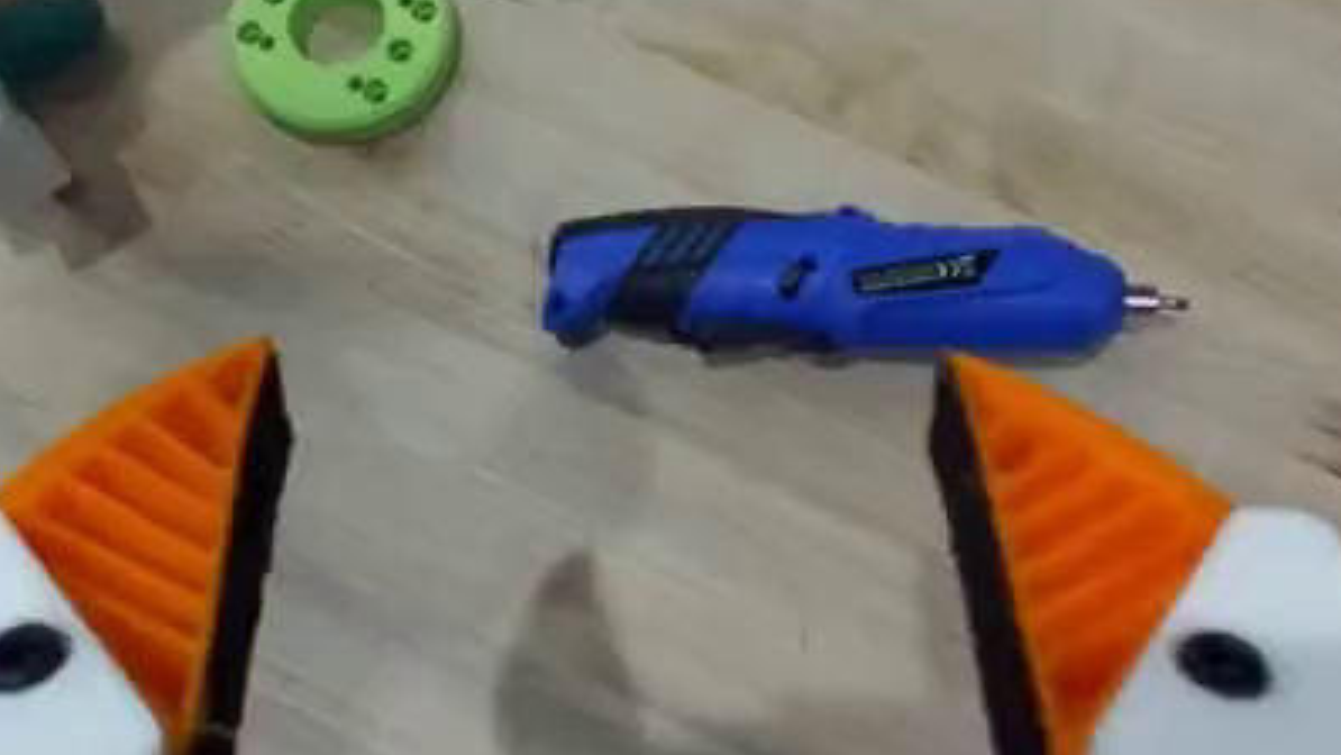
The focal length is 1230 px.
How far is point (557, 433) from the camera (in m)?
0.457
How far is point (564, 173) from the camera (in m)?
0.483
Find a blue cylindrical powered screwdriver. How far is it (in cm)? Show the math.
Pixel: (712, 278)
Opposite edges: (551, 274), (1154, 288)
Span in the image = √((1154 - 551)² + (288 - 274)²) = 603 px
Physical span ≈ 21.8 cm
Depth = focal length · physical span / span in the image = 1230 · 21.8 / 603 = 44.5 cm
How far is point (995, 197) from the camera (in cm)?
47.3
